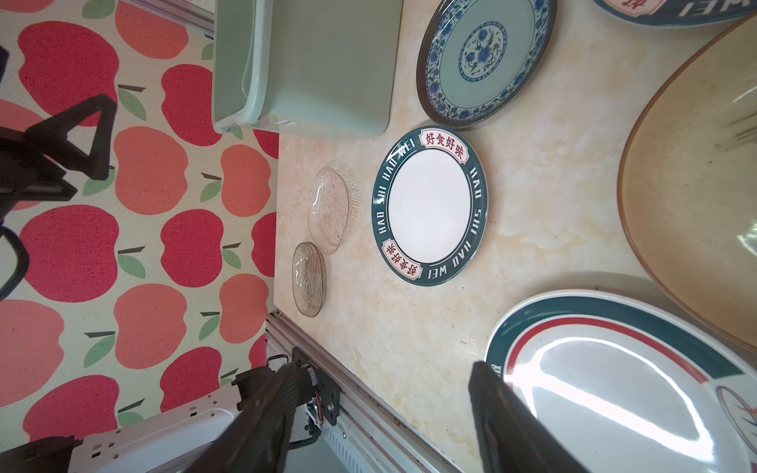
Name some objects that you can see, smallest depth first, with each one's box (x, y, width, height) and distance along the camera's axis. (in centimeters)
1. white oval plate: [486, 290, 271, 183], 19.6 cm
2. blue floral plate: [416, 0, 140, 128], 28.5 cm
3. light green plastic bin: [213, 0, 189, 138], 30.4 cm
4. white oval plate: [371, 126, 117, 160], 33.5 cm
5. white plate green rim: [371, 126, 117, 160], 33.8 cm
6. clear glass dish: [308, 166, 46, 89], 50.6 cm
7. clear glass dish: [292, 242, 34, 75], 56.1 cm

